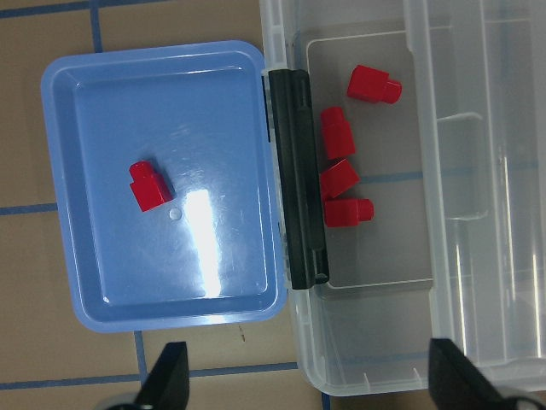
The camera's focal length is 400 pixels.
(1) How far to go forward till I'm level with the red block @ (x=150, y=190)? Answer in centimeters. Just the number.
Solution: 31.4
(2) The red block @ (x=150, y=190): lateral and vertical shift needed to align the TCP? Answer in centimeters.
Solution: 16.3 to the left, then 4.2 up
